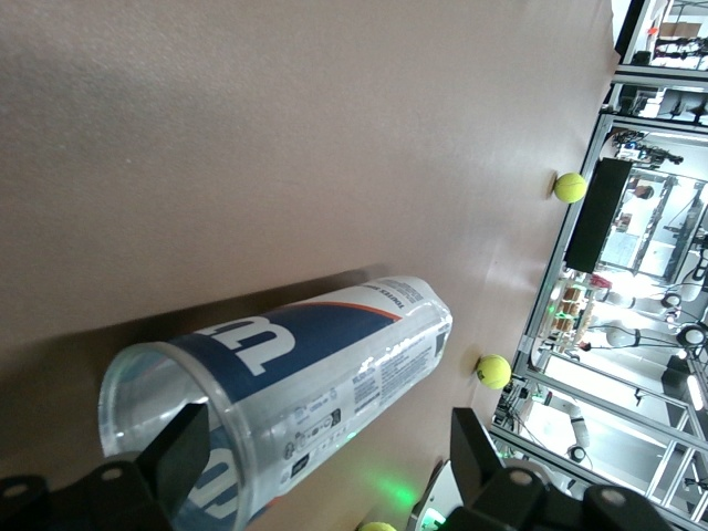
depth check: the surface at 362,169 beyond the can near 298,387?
yes
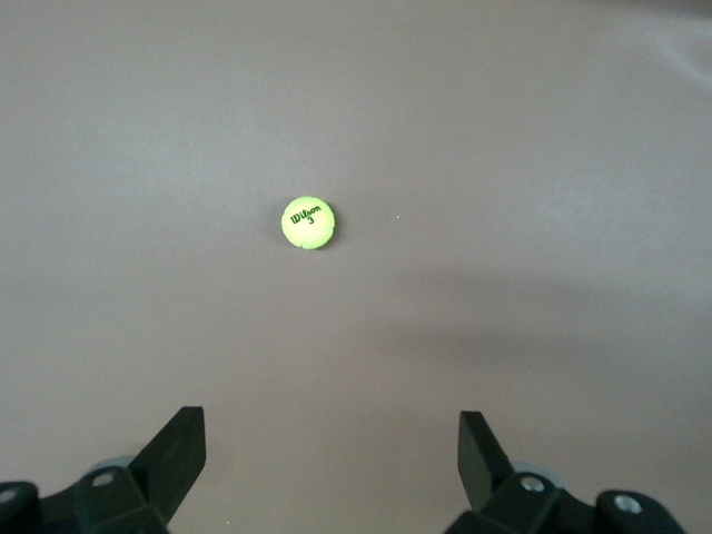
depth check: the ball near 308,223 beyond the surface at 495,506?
yes
